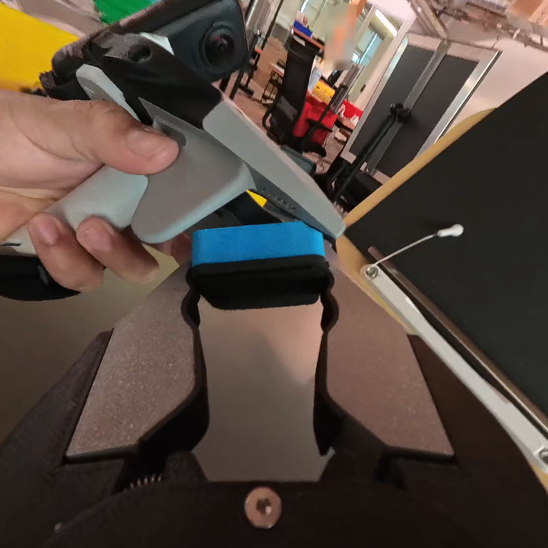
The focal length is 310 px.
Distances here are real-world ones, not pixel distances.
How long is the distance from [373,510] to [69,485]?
5.3cm

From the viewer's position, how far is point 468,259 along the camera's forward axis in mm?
301

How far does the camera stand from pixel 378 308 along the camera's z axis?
103mm

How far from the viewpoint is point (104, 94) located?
0.472 ft

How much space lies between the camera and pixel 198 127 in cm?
11.5

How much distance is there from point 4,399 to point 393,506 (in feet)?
0.667

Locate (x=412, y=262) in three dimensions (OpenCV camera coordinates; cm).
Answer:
(13.7, -1.0, 31.6)

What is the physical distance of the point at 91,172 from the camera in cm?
15.1

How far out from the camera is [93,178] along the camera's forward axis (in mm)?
149

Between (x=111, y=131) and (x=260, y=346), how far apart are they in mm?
213

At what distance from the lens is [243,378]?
9.94 inches

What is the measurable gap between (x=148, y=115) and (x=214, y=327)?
0.600 feet

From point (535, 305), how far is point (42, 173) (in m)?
0.360

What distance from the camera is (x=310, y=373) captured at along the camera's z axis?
29.8 centimetres

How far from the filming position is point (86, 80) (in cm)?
14.6

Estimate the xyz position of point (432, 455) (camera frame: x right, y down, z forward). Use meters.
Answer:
(0.031, 0.036, 0.061)

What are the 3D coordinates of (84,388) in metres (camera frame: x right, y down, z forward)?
(-0.045, 0.027, 0.070)
